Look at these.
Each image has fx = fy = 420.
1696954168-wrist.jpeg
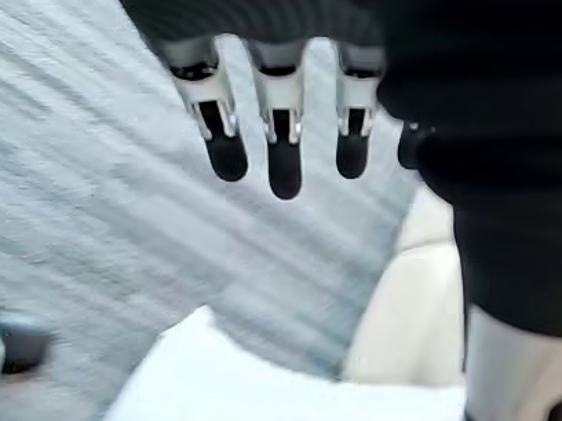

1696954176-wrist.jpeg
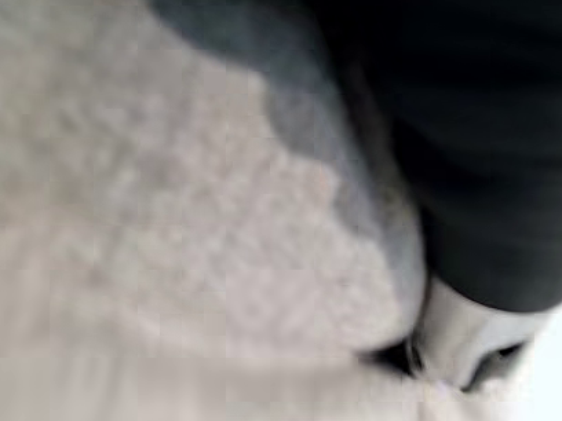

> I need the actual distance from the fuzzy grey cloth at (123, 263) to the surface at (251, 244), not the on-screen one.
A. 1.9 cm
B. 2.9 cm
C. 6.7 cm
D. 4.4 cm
A.
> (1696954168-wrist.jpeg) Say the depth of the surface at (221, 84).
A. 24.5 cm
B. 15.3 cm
B.
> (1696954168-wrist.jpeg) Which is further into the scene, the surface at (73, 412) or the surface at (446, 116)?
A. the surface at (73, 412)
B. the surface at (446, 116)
A.
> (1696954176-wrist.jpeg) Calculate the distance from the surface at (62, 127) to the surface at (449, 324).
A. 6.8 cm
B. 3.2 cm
A.
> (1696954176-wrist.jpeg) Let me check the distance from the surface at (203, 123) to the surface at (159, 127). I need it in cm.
0.6 cm.
